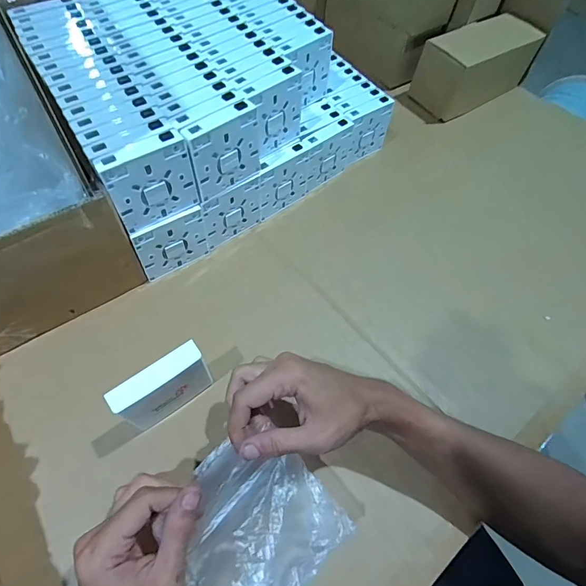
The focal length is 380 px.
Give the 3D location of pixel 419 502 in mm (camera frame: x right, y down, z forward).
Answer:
(124, 205, 369)

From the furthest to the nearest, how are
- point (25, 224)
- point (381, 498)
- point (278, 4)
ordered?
1. point (278, 4)
2. point (381, 498)
3. point (25, 224)

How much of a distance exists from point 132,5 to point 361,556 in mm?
685

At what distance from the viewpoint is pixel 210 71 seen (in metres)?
0.428

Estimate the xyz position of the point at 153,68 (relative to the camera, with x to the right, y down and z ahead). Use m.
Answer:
(-0.157, -0.253, 0.426)

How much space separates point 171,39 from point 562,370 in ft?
2.067

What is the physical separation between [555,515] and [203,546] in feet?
0.928

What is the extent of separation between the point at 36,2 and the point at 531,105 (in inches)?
32.06

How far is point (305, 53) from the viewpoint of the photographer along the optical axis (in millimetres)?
485

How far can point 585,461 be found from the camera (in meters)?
1.215

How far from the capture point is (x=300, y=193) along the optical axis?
56.6 centimetres

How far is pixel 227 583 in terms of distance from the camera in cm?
28.8

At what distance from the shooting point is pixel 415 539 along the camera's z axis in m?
0.347

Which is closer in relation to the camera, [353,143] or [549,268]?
[353,143]

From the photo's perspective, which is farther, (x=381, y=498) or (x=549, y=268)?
(x=549, y=268)

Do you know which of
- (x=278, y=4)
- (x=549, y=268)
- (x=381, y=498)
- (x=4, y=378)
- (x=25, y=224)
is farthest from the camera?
(x=549, y=268)

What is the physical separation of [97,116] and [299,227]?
0.281 m

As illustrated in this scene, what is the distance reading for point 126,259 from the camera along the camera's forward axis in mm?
432

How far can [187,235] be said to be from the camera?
0.463m

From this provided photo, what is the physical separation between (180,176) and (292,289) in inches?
7.47

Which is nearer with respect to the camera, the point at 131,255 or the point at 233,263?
the point at 131,255

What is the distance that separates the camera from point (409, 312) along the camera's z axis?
471mm

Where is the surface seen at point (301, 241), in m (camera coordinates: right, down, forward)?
(0.012, -0.073, 0.534)
